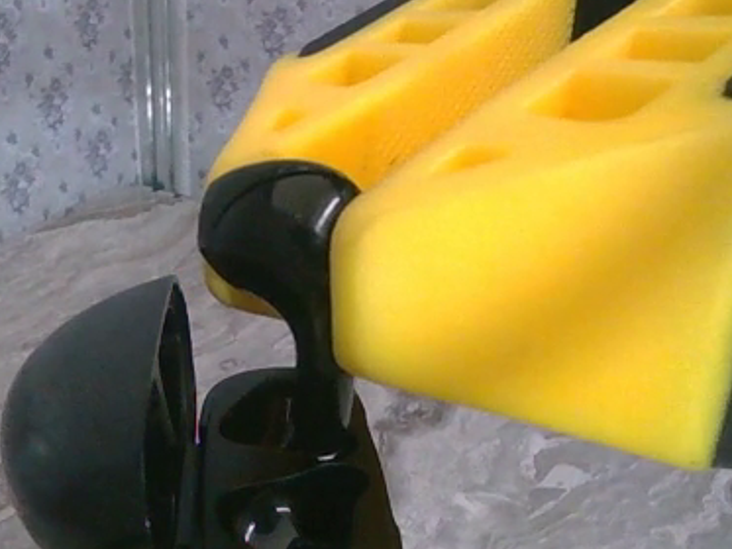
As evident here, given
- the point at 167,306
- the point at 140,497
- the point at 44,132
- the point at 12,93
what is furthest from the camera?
the point at 44,132

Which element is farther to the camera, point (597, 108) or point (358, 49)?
point (358, 49)

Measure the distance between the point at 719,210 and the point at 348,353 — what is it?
3.3 centimetres

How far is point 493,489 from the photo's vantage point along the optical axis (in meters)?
0.454

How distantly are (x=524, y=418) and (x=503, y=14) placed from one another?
0.175 feet

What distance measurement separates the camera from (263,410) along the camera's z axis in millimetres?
87

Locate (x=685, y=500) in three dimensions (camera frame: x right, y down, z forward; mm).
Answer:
(189, 135, 465)

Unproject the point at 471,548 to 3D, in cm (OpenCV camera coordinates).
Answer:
(5.7, 14.8, 41.1)

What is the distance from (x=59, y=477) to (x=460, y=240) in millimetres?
39

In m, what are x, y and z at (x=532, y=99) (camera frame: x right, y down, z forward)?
(0.015, -0.016, 0.075)

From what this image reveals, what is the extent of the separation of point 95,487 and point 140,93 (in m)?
0.825

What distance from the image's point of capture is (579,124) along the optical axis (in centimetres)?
6.9

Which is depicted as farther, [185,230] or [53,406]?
[185,230]

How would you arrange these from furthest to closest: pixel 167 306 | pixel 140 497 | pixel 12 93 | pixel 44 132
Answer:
pixel 44 132
pixel 12 93
pixel 167 306
pixel 140 497

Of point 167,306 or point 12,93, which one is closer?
point 167,306

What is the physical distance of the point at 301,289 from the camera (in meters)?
0.067

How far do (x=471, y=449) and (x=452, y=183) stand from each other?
43.8 cm

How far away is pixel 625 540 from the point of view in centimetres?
43.0

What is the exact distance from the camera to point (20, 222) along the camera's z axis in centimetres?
70.8

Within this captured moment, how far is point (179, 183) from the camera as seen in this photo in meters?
0.886

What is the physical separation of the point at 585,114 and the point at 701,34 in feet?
0.045

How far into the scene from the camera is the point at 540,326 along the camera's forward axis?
6.8 cm

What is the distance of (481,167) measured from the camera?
0.219 ft
